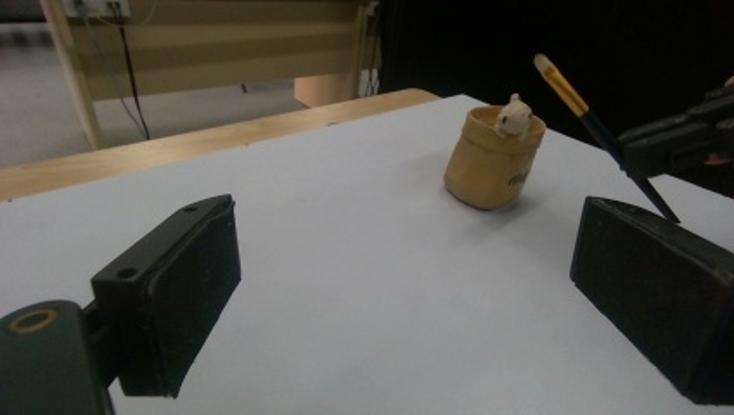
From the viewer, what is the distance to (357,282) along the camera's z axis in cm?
26.3

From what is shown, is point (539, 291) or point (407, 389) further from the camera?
point (539, 291)

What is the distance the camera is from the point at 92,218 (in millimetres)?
285

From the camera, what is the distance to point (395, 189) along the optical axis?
36.9cm

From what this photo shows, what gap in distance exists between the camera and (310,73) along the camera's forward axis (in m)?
1.80

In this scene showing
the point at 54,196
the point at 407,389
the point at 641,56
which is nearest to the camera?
the point at 407,389

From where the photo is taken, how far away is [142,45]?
129.2cm

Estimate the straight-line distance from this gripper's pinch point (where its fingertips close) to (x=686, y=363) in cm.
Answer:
7.0

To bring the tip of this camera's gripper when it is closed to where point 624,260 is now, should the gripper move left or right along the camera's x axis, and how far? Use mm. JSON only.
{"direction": "right", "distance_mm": 47}

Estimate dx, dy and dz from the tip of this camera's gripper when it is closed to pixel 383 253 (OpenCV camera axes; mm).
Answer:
(3, 28, 179)

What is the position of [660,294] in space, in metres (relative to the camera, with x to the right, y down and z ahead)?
(0.057, 0.017, 0.073)

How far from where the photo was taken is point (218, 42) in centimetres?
145.1

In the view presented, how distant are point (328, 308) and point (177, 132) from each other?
194.3cm

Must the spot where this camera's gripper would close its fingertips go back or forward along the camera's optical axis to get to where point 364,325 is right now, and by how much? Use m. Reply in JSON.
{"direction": "forward", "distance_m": 0.121}

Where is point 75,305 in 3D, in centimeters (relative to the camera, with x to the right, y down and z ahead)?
(-4.8, 1.6, 6.2)

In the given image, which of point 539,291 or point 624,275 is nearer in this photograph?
point 624,275

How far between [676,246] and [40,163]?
48.6cm

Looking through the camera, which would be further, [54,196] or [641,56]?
[641,56]

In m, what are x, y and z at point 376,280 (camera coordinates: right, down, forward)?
(0.007, 0.052, 0.267)

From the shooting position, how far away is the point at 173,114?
205.2cm

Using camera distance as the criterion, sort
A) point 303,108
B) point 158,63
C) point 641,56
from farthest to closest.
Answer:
point 303,108
point 158,63
point 641,56

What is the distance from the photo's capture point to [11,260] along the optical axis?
0.24m

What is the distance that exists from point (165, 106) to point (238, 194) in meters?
2.16

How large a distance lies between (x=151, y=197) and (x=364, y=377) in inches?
9.18

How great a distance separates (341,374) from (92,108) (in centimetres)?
152.4

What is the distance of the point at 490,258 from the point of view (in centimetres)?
30.1

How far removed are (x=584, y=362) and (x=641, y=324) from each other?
0.19 meters
